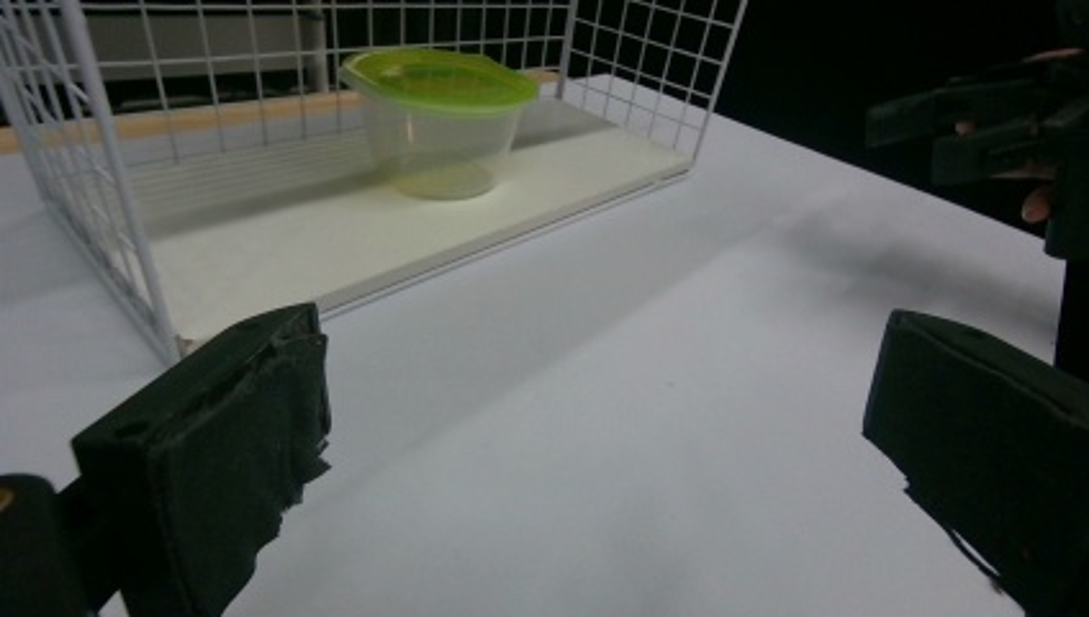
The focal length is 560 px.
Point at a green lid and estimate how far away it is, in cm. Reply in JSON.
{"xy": [450, 83], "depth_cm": 33.5}
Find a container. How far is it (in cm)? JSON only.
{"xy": [440, 134], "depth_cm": 29.6}
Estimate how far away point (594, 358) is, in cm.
26.0
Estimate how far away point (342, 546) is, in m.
0.170
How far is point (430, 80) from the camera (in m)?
0.334
